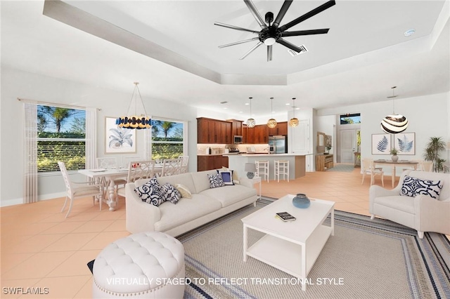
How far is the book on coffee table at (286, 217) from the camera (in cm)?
211.0
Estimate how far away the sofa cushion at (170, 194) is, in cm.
276.0
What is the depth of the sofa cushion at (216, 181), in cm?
369.0
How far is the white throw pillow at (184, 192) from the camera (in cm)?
295.3
